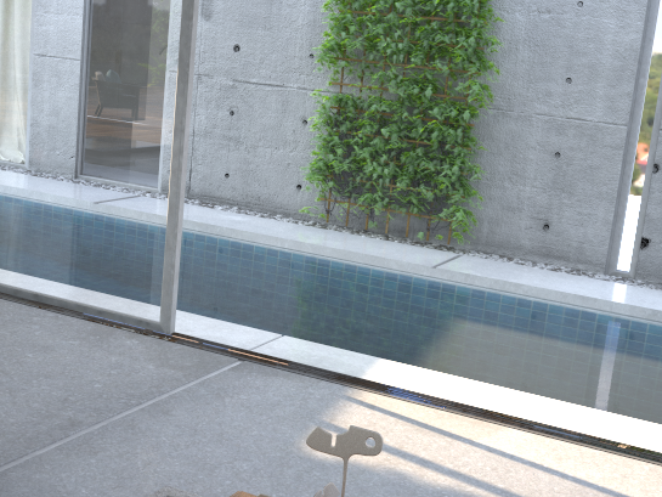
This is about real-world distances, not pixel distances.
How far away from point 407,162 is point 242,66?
1.97m

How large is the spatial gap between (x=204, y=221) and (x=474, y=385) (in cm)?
446

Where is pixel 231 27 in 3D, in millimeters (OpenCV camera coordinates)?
(-969, -2144, 10441)

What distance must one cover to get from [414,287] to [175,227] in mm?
2783

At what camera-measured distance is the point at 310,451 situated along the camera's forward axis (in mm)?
4705

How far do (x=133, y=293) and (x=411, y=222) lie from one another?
413cm

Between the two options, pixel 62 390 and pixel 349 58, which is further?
pixel 349 58

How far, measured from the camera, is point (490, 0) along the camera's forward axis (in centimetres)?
928

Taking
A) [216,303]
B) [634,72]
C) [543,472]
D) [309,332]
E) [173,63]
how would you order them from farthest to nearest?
1. [634,72]
2. [216,303]
3. [309,332]
4. [173,63]
5. [543,472]

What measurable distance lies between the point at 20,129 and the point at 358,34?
4.21 metres

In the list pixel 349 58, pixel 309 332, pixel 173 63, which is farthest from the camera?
pixel 349 58

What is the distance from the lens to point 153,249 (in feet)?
20.3

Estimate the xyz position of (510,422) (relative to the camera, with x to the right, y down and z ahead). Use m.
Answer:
(0.88, 0.85, 5.32)

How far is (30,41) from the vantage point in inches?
250

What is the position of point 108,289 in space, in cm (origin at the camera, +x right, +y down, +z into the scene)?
(-132, 25, 635)

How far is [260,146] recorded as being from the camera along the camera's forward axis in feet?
34.4

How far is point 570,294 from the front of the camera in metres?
8.38

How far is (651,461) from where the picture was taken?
5.03 m

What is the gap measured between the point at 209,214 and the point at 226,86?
133cm

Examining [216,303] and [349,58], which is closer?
[216,303]

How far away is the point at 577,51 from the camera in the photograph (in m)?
9.08

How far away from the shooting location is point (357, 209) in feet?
33.2

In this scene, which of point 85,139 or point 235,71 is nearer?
point 85,139
